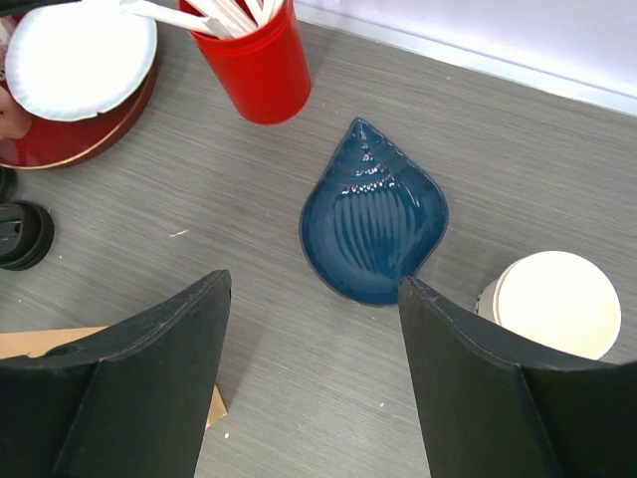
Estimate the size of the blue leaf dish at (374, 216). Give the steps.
Real size ≈ 16.4 cm
Edge pixels: (325, 281), (410, 161)
Apparent size = √((410 − 325)² + (281 − 161)²) = 147 px
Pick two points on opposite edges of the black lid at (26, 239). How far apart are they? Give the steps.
Real size ≈ 8.3 cm
Edge pixels: (26, 202), (26, 268)
Apparent size = 268 − 202 = 66 px
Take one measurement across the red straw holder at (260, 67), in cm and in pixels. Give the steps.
Real size ≈ 9.7 cm
Edge pixels: (221, 82), (304, 54)
Apparent size = √((304 − 221)² + (82 − 54)²) = 88 px
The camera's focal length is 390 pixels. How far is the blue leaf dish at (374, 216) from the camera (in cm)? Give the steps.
Distance = focal length × real size ÷ apparent size = 390 × 16.4 ÷ 147 = 43.5 cm
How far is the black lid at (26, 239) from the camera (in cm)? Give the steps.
Distance = focal length × real size ÷ apparent size = 390 × 8.3 ÷ 66 = 49.0 cm
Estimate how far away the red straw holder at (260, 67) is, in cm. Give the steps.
Distance = focal length × real size ÷ apparent size = 390 × 9.7 ÷ 88 = 43.0 cm
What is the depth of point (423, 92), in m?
0.486
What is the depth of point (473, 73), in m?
0.484
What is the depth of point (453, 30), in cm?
49.0
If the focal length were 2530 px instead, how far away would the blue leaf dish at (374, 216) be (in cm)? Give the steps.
Distance = focal length × real size ÷ apparent size = 2530 × 16.4 ÷ 147 = 282.3 cm
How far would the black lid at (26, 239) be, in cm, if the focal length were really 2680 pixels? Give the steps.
Distance = focal length × real size ÷ apparent size = 2680 × 8.3 ÷ 66 = 337.0 cm
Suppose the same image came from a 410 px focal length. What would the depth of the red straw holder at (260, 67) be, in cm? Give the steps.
Distance = focal length × real size ÷ apparent size = 410 × 9.7 ÷ 88 = 45.2 cm
